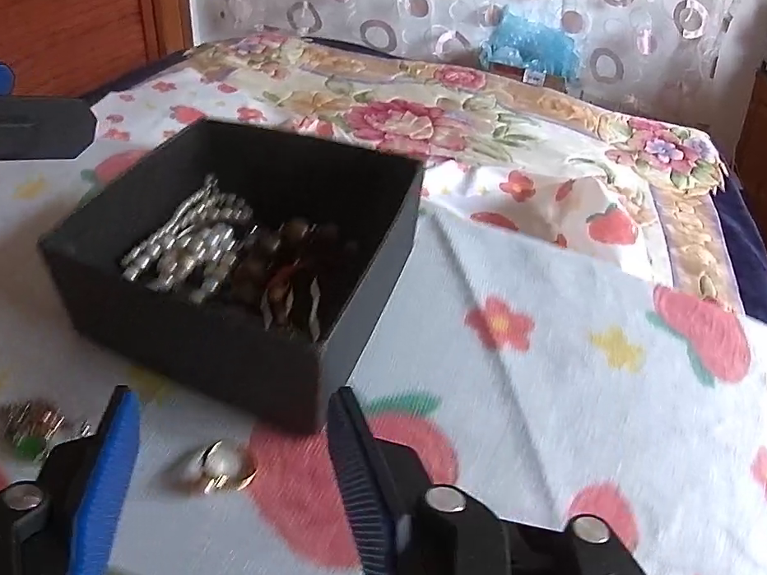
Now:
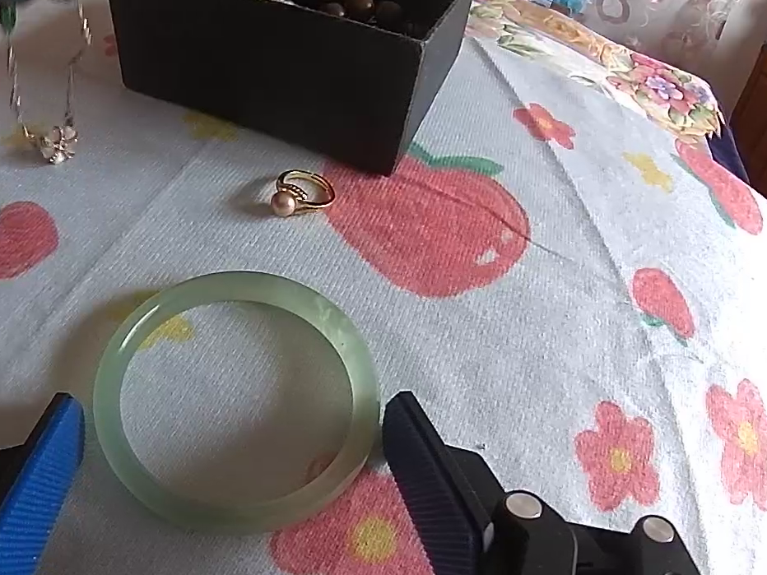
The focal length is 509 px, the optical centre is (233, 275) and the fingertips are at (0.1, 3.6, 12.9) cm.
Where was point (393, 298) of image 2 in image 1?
[301, 574]
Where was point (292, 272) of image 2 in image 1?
[209, 554]
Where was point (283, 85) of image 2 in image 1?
[206, 365]
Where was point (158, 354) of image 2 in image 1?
out of view
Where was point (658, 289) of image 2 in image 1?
[602, 506]
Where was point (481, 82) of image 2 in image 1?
[435, 280]
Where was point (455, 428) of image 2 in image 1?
out of view
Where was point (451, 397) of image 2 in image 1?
out of view
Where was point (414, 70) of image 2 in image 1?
[316, 371]
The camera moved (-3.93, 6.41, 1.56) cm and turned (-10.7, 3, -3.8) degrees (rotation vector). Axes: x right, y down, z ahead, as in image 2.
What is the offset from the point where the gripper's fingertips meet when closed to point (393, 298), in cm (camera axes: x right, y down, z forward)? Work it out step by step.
Match in image 1: (301, 574)
Lens distortion: too large to triangulate
Estimated depth ≈ 14.6 cm
Right of the camera ≈ 4.8 cm
Down from the camera ≈ 0.7 cm
From the fingertips = (right, down, depth) − fingertips = (4.8, 0.7, 14.6) − (0.1, 3.6, 12.9) = (4.7, -2.9, 1.7) cm
Would the fingertips close on that exact spot? no
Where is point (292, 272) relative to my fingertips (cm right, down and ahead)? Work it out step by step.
Match in image 1: (209, 554)
Lens distortion: too large to triangulate
Estimated depth ≈ 15.2 cm
Right of the camera = (x − centre x) × depth ÷ focal length = (292 − 233) × 15.2 ÷ 509 = 1.8 cm
Down from the camera = (y − centre y) × depth ÷ focal length = (272 − 275) × 15.2 ÷ 509 = -0.1 cm
From the fingertips = (right, down, depth) − fingertips = (1.8, -0.1, 15.2) − (0.1, 3.6, 12.9) = (1.7, -3.7, 2.3) cm
Would the fingertips close on that exact spot? no
